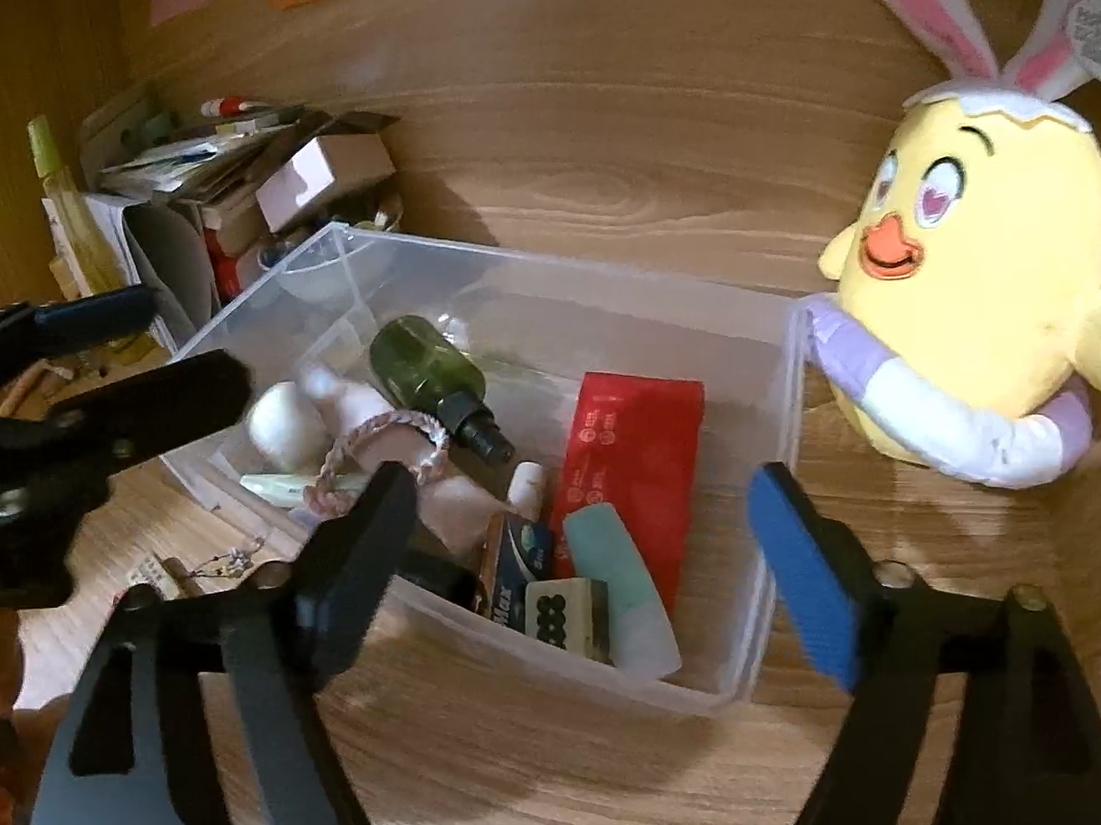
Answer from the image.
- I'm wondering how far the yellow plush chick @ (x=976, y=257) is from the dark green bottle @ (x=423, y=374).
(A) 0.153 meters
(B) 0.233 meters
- B
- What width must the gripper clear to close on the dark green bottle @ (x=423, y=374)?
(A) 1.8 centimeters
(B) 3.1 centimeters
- B
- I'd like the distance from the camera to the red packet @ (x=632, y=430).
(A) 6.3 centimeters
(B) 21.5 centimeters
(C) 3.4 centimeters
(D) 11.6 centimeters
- B
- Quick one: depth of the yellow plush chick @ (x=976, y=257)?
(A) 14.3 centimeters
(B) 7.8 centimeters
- A
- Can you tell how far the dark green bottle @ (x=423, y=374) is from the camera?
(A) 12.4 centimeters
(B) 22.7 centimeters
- B
